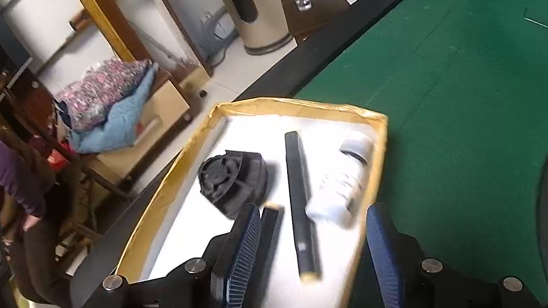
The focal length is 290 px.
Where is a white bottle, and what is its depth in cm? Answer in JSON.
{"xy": [337, 197], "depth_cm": 20.4}
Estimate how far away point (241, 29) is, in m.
1.69
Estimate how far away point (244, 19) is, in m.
1.62
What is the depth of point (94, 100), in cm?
107.8
